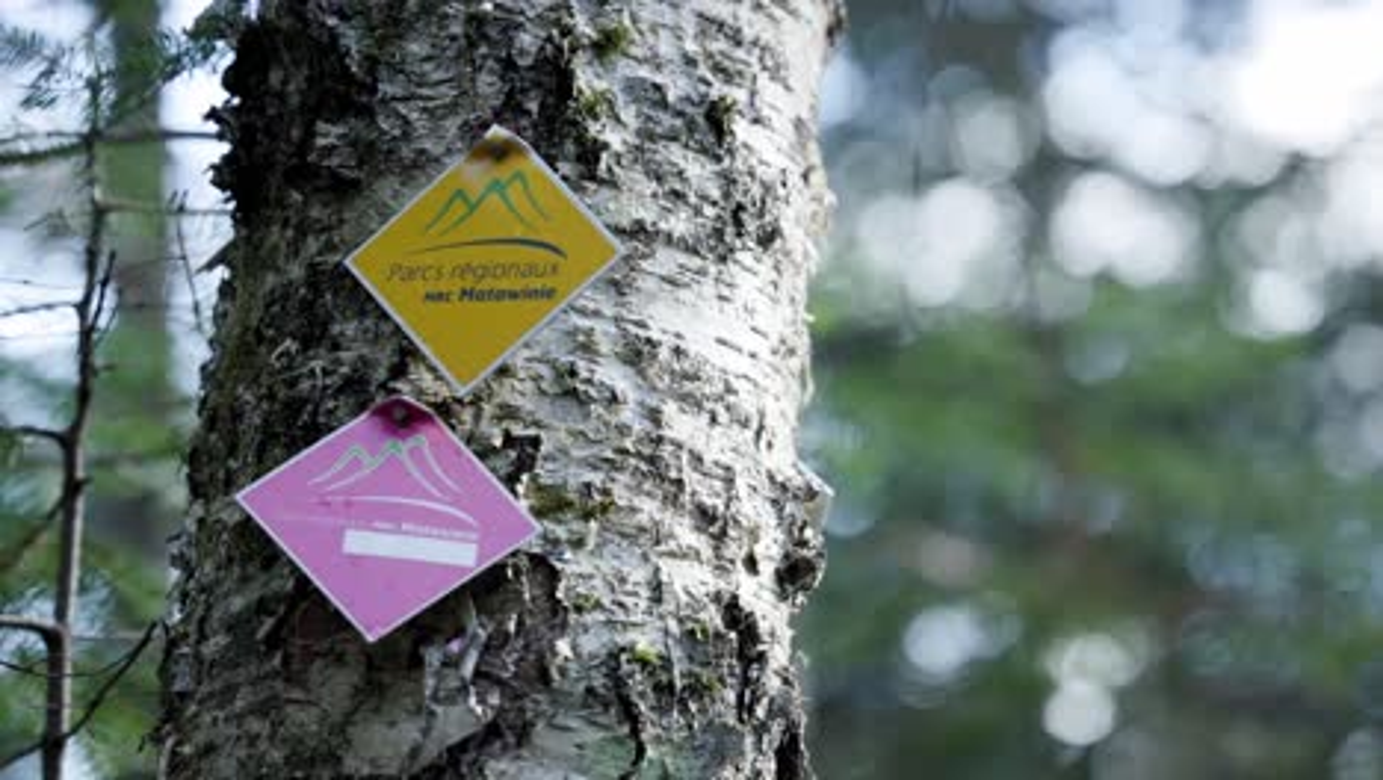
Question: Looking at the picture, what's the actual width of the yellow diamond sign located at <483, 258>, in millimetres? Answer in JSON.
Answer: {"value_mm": 98}

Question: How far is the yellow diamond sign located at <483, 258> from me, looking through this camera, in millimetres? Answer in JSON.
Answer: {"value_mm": 1150}

